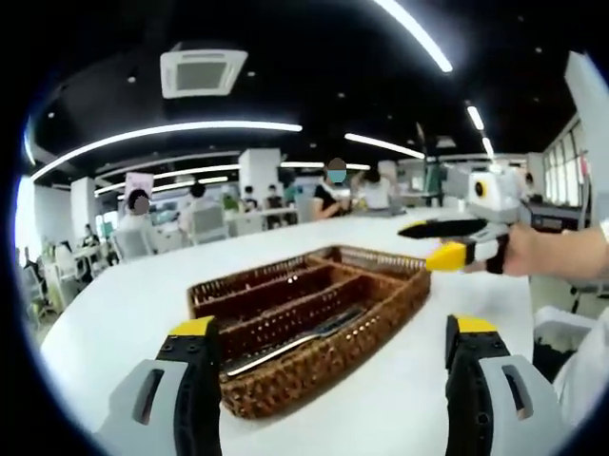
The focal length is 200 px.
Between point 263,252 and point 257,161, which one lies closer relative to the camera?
point 263,252

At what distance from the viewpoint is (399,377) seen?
149mm

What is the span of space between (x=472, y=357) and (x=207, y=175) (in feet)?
16.81

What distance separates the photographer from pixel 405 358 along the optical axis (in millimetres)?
172

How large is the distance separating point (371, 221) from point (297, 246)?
556mm

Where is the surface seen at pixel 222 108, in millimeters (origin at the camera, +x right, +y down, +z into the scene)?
(-1499, -1855, 2264)

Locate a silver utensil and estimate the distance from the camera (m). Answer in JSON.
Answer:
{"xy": [290, 344], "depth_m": 0.203}

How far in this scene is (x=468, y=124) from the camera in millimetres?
3026

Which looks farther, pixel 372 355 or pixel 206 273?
pixel 206 273

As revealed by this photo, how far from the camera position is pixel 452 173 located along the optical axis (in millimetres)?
3878

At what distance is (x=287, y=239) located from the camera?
0.85m

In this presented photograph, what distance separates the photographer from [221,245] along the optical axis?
0.85 metres

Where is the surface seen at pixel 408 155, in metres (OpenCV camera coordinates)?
(2.054, -1.911, 4.299)

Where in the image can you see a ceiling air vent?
(203, 71)

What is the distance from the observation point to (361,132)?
12.814ft

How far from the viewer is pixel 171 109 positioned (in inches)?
68.56

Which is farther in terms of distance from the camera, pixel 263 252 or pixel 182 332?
pixel 263 252

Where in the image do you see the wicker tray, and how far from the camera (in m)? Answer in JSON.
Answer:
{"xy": [238, 389], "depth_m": 0.102}

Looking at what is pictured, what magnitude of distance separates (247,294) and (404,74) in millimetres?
3217

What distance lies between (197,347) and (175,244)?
2243mm

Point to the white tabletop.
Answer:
(105,313)
